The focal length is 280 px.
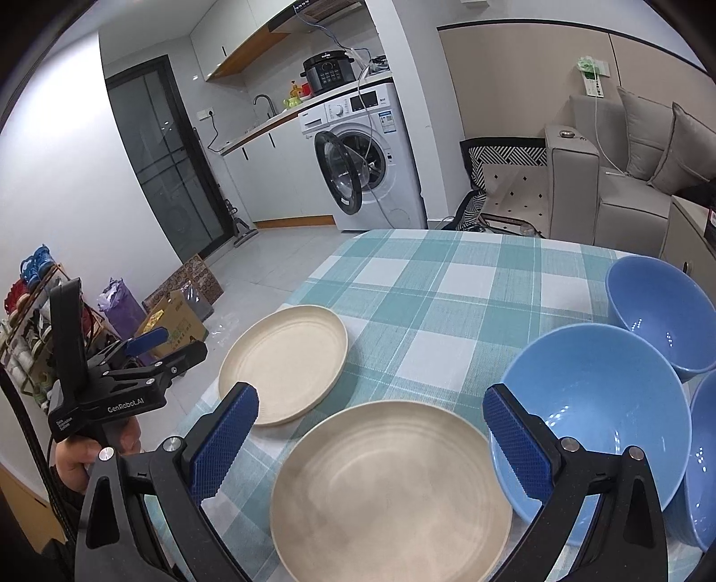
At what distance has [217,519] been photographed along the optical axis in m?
0.20

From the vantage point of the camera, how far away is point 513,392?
0.17 meters

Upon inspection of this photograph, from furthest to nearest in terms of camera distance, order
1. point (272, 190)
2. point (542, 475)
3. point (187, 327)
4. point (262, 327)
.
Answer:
point (272, 190), point (187, 327), point (262, 327), point (542, 475)

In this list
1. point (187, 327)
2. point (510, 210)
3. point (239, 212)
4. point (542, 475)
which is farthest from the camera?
point (239, 212)

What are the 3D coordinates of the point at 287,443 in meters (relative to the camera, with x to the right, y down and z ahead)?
(-0.093, 0.147, 0.269)

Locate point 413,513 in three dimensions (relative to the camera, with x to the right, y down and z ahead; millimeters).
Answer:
(35, 168, 180)

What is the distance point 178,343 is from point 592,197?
1862 mm

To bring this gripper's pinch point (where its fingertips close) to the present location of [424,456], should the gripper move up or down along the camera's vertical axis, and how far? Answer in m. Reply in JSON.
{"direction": "down", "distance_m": 0.093}

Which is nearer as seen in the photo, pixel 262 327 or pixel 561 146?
pixel 262 327

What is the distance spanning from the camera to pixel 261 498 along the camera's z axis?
0.724 feet

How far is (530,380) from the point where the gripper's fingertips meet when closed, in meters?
0.13

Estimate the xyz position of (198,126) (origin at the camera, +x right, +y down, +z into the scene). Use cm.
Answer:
(-153.2, -162.8, 166.3)

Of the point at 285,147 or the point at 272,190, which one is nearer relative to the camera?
the point at 285,147

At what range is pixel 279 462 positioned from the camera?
0.822 ft

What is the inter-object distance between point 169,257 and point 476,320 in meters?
1.75

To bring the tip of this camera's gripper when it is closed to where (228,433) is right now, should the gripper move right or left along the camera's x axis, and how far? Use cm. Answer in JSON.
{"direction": "left", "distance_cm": 5.2}

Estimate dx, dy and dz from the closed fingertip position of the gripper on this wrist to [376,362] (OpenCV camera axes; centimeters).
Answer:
(0.5, 2.6, 19.5)

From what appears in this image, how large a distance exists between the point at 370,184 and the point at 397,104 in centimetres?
47.5

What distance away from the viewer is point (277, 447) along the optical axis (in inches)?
10.47

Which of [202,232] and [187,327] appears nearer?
[187,327]

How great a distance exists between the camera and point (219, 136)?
1.86 metres

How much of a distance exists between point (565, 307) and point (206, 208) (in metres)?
2.63

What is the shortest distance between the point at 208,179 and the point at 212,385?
7.744ft

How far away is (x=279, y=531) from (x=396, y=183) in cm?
143.1

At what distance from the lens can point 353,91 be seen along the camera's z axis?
1.06 m

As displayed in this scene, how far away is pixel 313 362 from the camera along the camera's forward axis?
34.5cm

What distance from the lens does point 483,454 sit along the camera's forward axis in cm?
18.4
